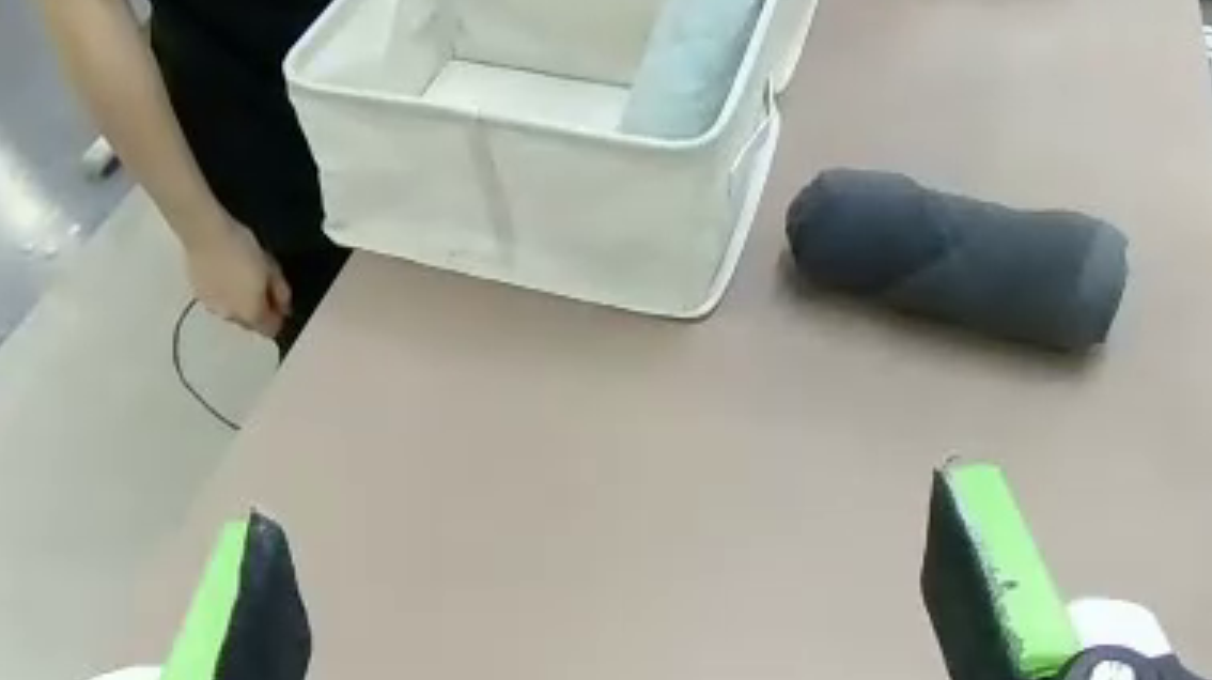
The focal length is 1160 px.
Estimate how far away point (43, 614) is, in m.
1.543
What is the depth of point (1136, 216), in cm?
72.8
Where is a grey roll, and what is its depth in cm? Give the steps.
Position in the image: (1018, 274)
Endpoints: (941, 319), (967, 196)
Apparent size = sqrt((967 - 941)^2 + (319 - 196)^2) = 126 px
True size ≈ 7.5 cm
Distance = focal length * true size / apparent size = 1160 * 7.5 / 126 = 69.0 cm
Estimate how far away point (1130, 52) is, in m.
0.857
